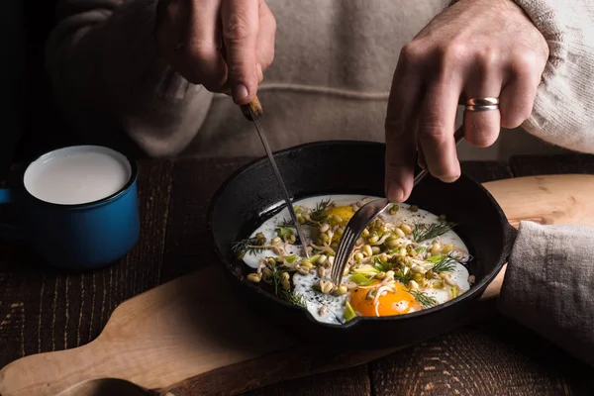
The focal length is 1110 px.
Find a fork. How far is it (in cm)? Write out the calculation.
Location: (365, 221)
Opposite edges: (330, 276), (462, 126)
Apparent size = sqrt((462 - 330)**2 + (276 - 126)**2) = 200 px
Physical size ~ 14.1 cm
Depth = focal length * physical size / apparent size = 1110 * 14.1 / 200 = 78.3 cm
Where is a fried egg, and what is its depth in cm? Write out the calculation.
Location: (357, 293)
Opposite edges: (247, 253), (468, 283)
Apparent size = sqrt((468 - 247)**2 + (283 - 253)**2) = 223 px
Physical size ~ 15.3 cm
Depth = focal length * physical size / apparent size = 1110 * 15.3 / 223 = 76.2 cm
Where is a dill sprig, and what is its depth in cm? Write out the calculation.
Location: (431, 230)
Opposite edges: (413, 235), (455, 225)
Apparent size = sqrt((455 - 413)**2 + (235 - 225)**2) = 43 px
Physical size ~ 3.2 cm
Depth = focal length * physical size / apparent size = 1110 * 3.2 / 43 = 82.6 cm
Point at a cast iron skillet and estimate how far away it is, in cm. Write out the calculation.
Location: (353, 179)
Opposite edges: (211, 209), (505, 259)
Apparent size = sqrt((505 - 211)**2 + (259 - 209)**2) = 298 px
Physical size ~ 21.9 cm
Depth = focal length * physical size / apparent size = 1110 * 21.9 / 298 = 81.6 cm
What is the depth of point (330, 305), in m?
0.755
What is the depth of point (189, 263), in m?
0.830
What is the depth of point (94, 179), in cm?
80.0
